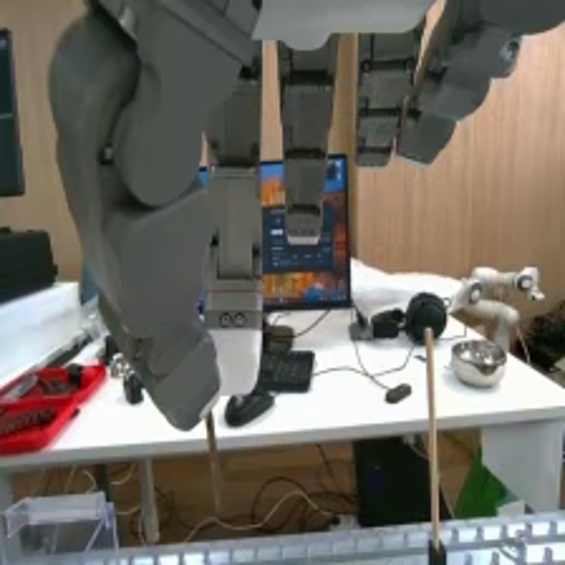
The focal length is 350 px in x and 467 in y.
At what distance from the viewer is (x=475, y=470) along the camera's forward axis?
3.842 feet

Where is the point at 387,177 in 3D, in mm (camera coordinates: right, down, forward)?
(700, -541, 2396)

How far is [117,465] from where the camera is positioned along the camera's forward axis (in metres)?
1.840

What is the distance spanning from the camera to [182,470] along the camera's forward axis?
5.830 feet

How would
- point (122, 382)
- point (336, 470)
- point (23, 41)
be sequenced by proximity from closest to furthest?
point (122, 382)
point (336, 470)
point (23, 41)

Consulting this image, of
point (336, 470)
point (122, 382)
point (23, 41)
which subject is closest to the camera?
point (122, 382)

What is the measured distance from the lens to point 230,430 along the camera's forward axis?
0.648m

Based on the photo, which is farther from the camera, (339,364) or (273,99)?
(273,99)

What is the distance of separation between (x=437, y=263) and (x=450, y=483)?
1261 millimetres

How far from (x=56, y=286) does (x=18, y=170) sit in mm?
339

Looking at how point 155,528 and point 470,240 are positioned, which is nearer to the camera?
point 155,528

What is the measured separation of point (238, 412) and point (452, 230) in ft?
7.504

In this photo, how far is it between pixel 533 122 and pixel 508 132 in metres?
0.202

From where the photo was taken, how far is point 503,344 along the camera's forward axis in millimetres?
2379

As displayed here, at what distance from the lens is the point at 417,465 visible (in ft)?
3.148

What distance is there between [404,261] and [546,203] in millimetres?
1172

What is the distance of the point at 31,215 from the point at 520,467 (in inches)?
121.60

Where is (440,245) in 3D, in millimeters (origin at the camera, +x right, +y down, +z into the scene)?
(1111, -192, 2487)

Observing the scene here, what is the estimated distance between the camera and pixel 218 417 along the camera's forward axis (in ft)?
2.249

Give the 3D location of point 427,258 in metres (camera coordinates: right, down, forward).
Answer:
(1.019, -0.123, 2.489)

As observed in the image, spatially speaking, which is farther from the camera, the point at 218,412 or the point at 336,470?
the point at 336,470

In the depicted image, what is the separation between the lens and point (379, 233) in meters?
2.434

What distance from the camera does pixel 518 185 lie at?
2.556 m
